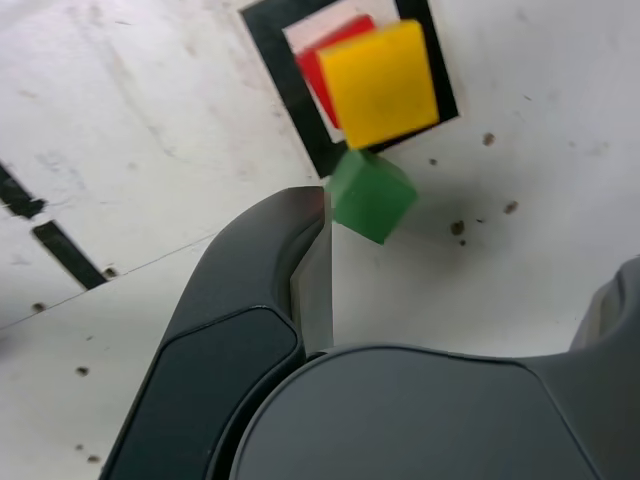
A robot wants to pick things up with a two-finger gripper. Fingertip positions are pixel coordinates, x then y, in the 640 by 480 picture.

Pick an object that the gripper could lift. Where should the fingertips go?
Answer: [[305, 105], [432, 57]]

